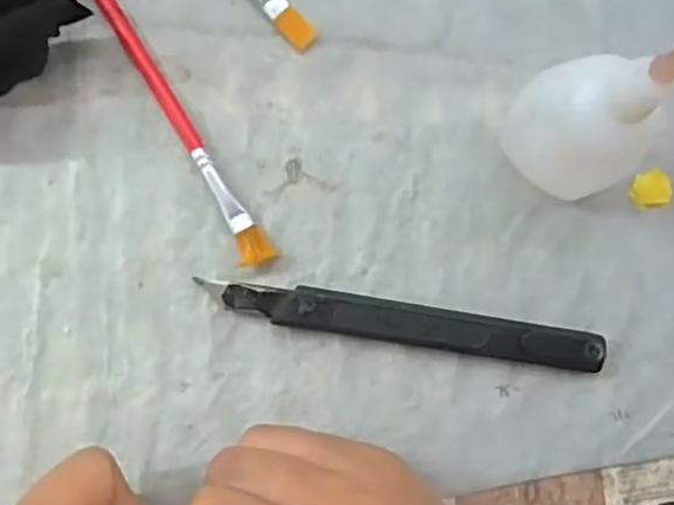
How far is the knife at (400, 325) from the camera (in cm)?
26.9
